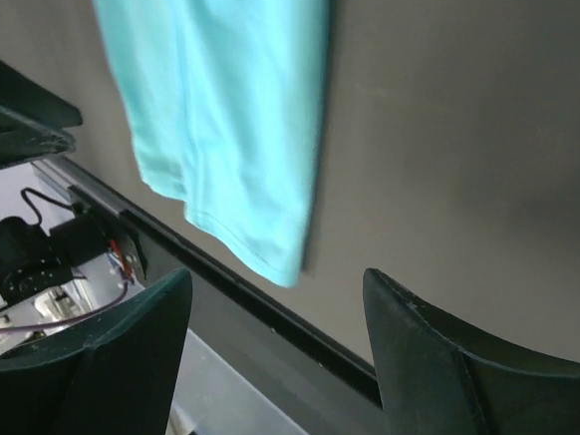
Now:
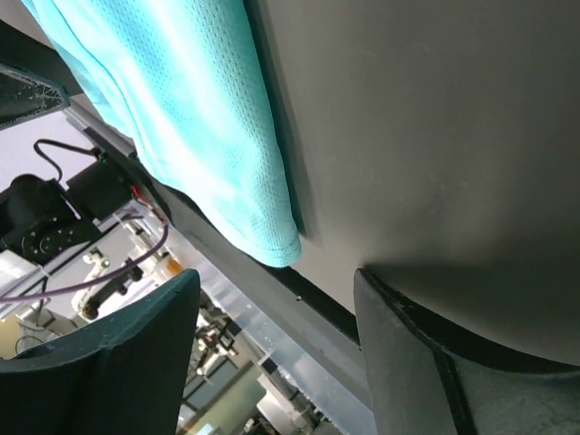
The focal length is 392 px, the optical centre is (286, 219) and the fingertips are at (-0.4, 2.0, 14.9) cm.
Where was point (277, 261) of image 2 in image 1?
[285, 281]
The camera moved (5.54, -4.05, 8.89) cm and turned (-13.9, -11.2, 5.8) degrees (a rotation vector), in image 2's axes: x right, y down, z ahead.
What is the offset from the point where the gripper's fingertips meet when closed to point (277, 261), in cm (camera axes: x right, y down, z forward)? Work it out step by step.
In image 1: (285, 281)
Lens distortion: small
Corrected for the turn = (285, 281) rotated by (13.9, 11.2, -5.8) degrees = (364, 181)
Disparity in x = 364 - 277 = 87 px
Pixels from centre = 364 - 286 = 78 px
Depth = (focal length * move right - pixels from centre * move ahead) / disparity = (392 * 5.54 - 78 * 8.89) / 87 = (2171.68 - 693.42) / 87 = 1478.26 / 87 = 17.0 cm
Right of the camera = (x - centre x) * depth / focal length = (277 - 286) * 17.0 / 392 = -0.4 cm
Down from the camera = (y - centre y) * depth / focal length = (261 - 219) * 17.0 / 392 = 1.8 cm
From the fingertips = (right, down, depth) - fingertips = (-0.4, 1.8, 17.0) - (-0.4, 2.0, 14.9) = (0.0, -0.2, 2.1) cm
Between the fingers? maybe
